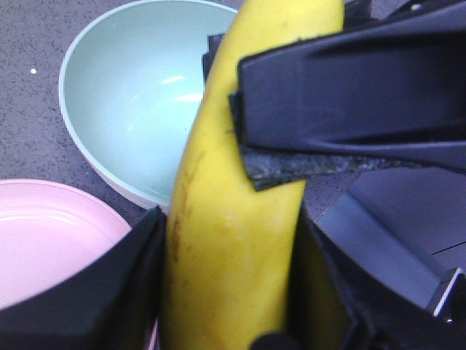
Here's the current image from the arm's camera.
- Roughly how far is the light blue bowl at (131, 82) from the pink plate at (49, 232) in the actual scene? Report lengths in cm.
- about 14.7 centimeters
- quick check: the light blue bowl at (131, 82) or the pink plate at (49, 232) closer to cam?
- the pink plate
